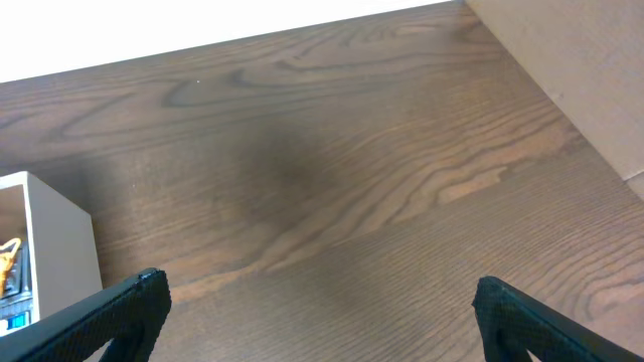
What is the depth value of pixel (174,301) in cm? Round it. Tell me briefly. About 32 cm from the camera.
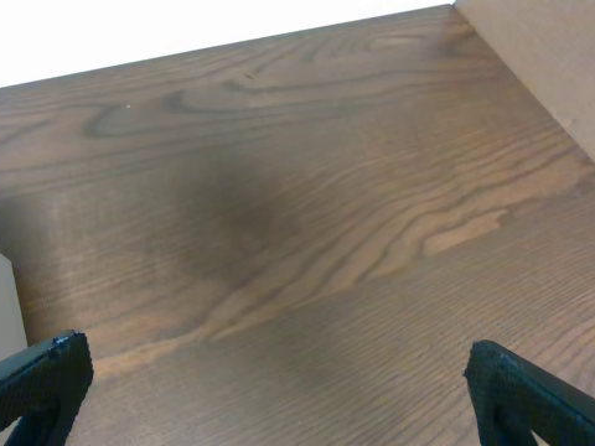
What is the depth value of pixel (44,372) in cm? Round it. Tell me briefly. About 8 cm from the camera.
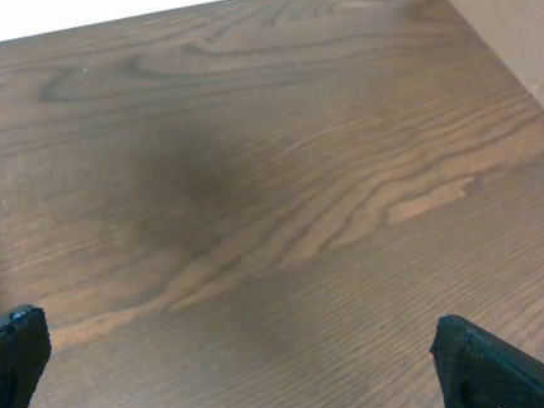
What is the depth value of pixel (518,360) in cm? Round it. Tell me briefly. About 7 cm from the camera.
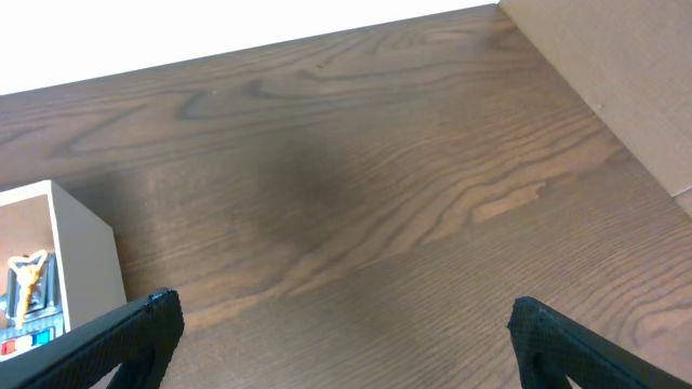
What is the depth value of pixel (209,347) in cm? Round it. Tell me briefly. About 32 cm from the camera.
